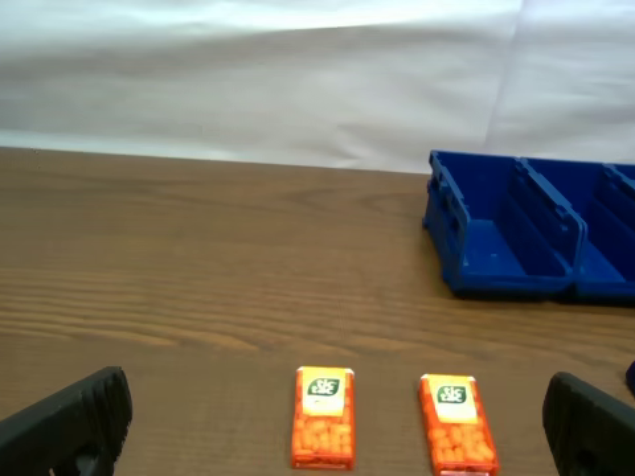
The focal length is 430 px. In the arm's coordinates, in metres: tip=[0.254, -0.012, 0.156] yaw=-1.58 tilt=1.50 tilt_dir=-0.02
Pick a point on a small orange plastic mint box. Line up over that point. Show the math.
Small orange plastic mint box: pixel (324, 418)
Spot straight below the gripper: below the picture
Error right in the picture ≈ 0.002 m
Error up in the picture ≈ 0.101 m
Picture right, in the arm's axes = (cos(yaw), sin(yaw)) = (cos(-1.58), sin(-1.58)) = (-0.009, -1.000)
Picture up, in the arm's axes = (-sin(yaw), cos(yaw)) = (1.000, -0.009)
Move = error right · picture right + error up · picture up = 0.002 · (-0.009, -1.000) + 0.101 · (1.000, -0.009) = (0.101, -0.003) m
Target = tip + move = (0.254, -0.012) + (0.101, -0.003) = (0.355, -0.015) m
Distance to move = √(0.101² + (-0.003)²) = 0.101 m
Lined up before moving (within 0.02 m)? 0.101 ≥ 0.02, so no
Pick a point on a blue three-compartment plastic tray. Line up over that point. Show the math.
Blue three-compartment plastic tray: pixel (585, 230)
Spot straight below the gripper: below the picture
Error right in the picture ≈ 0.201 m
Error up in the picture ≈ 0.250 m
Picture right, in the arm's axes = (cos(yaw), sin(yaw)) = (cos(-1.58), sin(-1.58)) = (-0.009, -1.000)
Picture up, in the arm's axes = (-sin(yaw), cos(yaw)) = (1.000, -0.009)
Move = error right · picture right + error up · picture up = 0.201 · (-0.009, -1.000) + 0.250 · (1.000, -0.009) = (0.248, -0.203) m
Target = tip + move = (0.254, -0.012) + (0.248, -0.203) = (0.502, -0.215) m
Distance to move = √(0.248² + (-0.203)²) = 0.320 m
Lined up before moving (within 0.02 m)? 0.320 ≥ 0.02, so no
